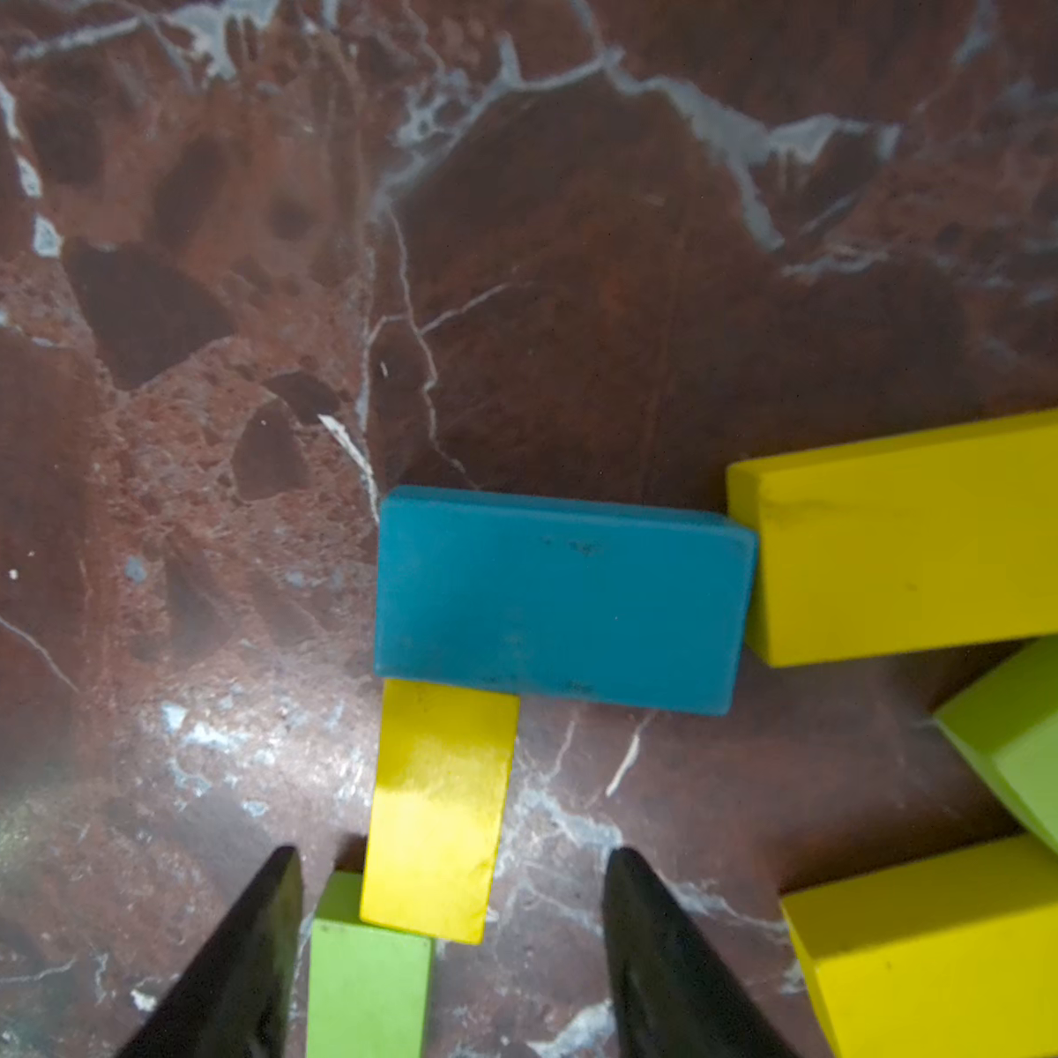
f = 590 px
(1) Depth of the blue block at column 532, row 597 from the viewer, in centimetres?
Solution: The blue block at column 532, row 597 sits about 9.7 centimetres away.
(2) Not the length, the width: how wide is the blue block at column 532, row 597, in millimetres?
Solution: 31 millimetres or so.
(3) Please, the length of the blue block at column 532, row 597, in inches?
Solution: 2.3 inches.
